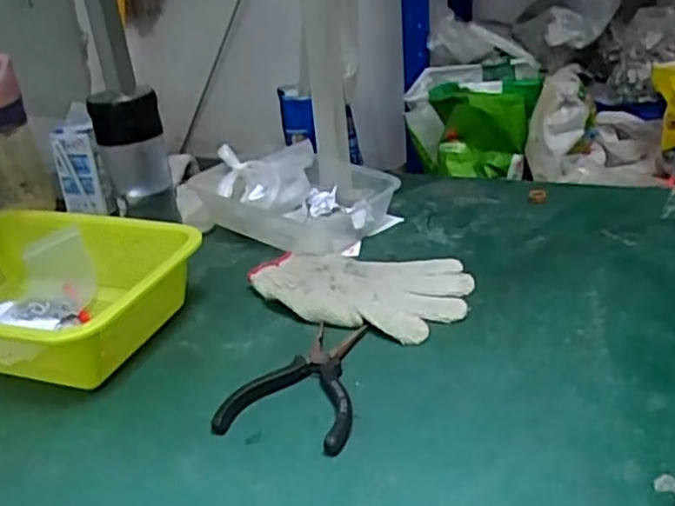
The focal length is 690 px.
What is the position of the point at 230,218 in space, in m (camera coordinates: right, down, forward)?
(-0.128, -0.041, 0.819)

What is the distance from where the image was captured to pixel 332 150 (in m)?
0.84

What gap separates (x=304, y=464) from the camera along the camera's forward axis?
45.6 cm

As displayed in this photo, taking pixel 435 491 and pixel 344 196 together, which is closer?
pixel 435 491

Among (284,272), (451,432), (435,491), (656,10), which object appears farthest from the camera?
(656,10)

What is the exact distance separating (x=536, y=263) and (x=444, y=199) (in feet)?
0.69

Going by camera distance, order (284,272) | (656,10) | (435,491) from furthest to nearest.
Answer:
1. (656,10)
2. (284,272)
3. (435,491)

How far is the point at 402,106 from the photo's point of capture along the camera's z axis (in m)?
1.96

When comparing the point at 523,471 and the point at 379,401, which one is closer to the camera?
the point at 523,471

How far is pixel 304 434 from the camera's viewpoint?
0.49m

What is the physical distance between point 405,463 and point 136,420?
20.7cm

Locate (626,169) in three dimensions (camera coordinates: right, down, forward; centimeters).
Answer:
(70.1, -20.3, 166.1)

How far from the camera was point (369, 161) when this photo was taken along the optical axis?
2448mm

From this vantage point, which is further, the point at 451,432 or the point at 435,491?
the point at 451,432

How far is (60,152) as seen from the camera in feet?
2.87

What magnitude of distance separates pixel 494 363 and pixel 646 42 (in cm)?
149.1

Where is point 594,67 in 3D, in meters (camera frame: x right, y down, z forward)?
(0.749, -0.541, 1.999)

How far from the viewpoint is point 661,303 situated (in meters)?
0.58

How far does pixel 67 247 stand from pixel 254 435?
34.0cm

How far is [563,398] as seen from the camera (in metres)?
0.49

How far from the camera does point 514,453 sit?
447mm

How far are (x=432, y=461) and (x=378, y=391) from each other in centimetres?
8.1

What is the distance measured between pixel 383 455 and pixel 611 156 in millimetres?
1464
